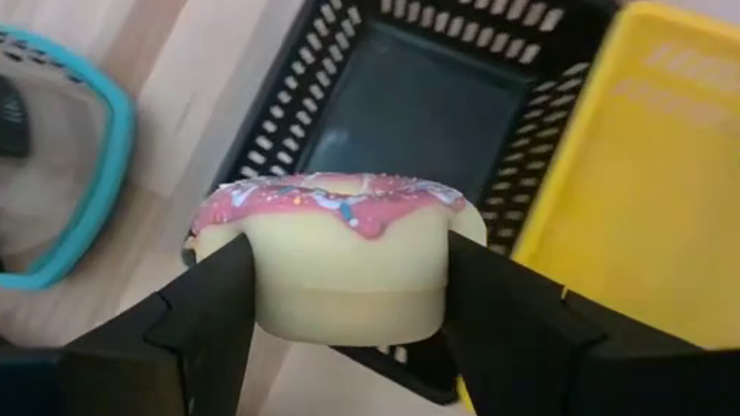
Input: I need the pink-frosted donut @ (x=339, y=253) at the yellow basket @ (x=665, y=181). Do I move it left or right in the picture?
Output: Right
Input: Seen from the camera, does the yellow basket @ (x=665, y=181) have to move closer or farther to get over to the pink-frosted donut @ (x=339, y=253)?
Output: Closer
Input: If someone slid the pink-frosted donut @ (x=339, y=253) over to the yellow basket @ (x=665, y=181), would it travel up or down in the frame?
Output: Up
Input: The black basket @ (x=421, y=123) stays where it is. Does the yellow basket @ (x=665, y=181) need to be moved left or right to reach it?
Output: Left
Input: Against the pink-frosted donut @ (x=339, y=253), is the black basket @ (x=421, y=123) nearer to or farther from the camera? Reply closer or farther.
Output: Farther
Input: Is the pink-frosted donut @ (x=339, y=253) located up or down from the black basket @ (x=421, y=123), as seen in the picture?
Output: Down
